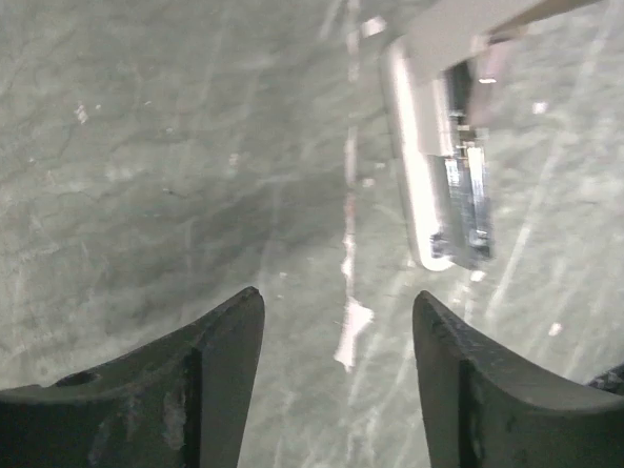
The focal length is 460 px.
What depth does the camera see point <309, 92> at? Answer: 16.8 centimetres
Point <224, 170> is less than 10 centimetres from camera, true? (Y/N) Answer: N
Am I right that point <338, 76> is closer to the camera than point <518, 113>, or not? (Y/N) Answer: Y
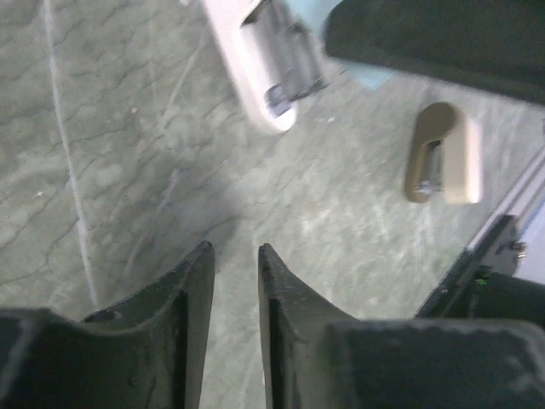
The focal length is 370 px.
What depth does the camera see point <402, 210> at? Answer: 26.0 centimetres
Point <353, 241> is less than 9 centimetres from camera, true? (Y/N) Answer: N
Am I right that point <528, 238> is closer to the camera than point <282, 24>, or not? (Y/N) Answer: N
